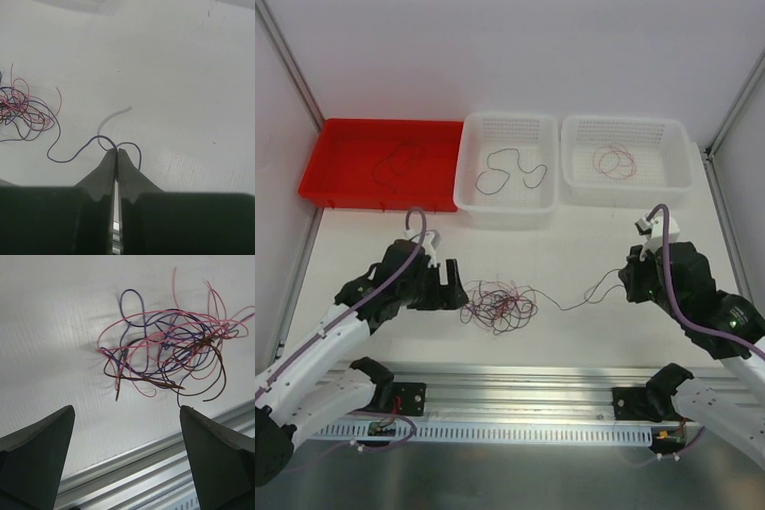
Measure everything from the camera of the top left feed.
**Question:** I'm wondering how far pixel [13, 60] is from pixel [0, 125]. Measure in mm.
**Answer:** About 135 mm

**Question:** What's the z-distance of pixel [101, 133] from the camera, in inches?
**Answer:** About 15.1 in

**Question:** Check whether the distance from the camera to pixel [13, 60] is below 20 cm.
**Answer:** Nope

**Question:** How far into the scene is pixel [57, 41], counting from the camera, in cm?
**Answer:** About 40.8 cm

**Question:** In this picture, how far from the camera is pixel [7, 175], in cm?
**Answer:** About 38.0 cm

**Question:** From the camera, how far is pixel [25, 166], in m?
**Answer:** About 0.381 m

